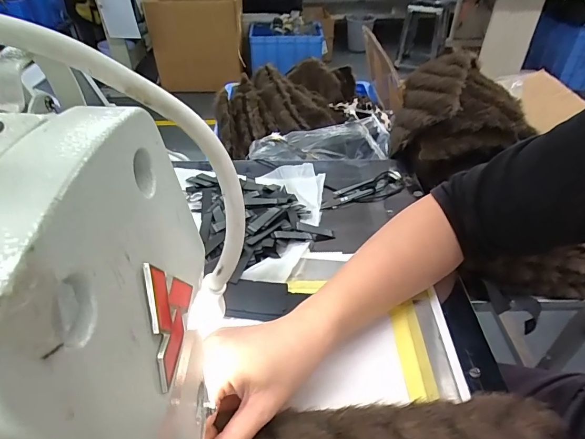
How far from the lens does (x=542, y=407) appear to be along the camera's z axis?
291 millimetres

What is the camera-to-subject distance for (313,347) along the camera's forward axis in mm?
286

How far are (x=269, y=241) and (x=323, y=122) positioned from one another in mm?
431

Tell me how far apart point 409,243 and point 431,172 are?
0.25 m

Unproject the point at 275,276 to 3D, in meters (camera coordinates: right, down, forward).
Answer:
(-0.016, 0.056, 0.389)

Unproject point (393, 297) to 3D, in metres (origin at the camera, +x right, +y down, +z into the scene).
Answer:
(0.088, 0.067, 0.343)

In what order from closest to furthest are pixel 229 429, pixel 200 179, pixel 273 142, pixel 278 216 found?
pixel 229 429, pixel 278 216, pixel 200 179, pixel 273 142

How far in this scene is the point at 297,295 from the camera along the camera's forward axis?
37.8 cm

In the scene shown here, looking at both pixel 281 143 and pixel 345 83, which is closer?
pixel 281 143

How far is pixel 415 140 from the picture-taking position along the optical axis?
56.1 centimetres

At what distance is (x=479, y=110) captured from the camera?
1.724 ft

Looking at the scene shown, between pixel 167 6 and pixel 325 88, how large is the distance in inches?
86.52

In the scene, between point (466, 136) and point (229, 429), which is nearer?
point (229, 429)

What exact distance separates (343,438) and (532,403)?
147 mm

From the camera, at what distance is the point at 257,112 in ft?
2.55

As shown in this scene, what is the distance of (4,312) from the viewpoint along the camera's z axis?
2.46 inches

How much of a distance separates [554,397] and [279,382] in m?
0.32

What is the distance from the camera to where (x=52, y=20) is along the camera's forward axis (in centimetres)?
229.6

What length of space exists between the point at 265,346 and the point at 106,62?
0.665ft

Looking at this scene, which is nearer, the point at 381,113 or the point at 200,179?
the point at 200,179

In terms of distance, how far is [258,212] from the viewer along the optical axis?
44.3 centimetres

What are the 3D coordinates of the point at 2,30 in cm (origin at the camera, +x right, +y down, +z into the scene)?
(-8.4, -5.5, 11.5)

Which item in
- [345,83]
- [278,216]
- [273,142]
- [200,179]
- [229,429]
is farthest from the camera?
[345,83]
